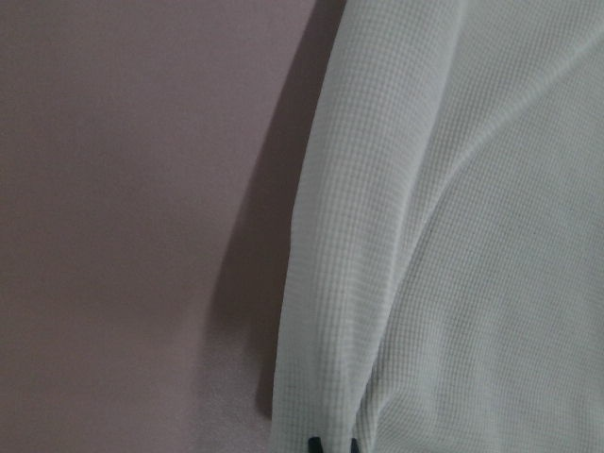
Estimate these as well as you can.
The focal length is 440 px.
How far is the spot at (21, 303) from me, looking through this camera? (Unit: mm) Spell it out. one hundred forty-seven millimetres
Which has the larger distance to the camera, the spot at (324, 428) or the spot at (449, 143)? the spot at (449, 143)
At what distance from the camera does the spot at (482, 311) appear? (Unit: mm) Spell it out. one hundred ninety-six millimetres
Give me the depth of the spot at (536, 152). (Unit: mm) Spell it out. two hundred three millimetres
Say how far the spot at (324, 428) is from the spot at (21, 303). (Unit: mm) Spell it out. one hundred nine millimetres
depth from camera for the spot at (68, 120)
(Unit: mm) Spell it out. one hundred forty-seven millimetres
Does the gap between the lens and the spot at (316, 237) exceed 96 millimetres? yes
